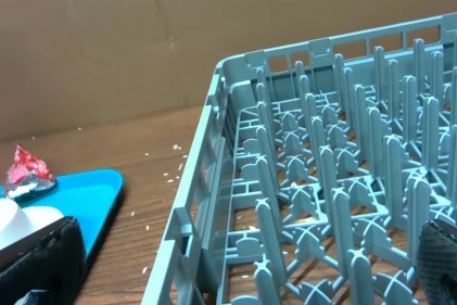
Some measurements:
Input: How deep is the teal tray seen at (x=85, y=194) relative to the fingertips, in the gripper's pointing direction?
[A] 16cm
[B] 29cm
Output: [B] 29cm
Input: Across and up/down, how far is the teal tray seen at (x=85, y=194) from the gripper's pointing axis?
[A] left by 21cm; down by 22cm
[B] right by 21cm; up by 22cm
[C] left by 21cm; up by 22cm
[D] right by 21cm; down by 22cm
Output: [A] left by 21cm; down by 22cm
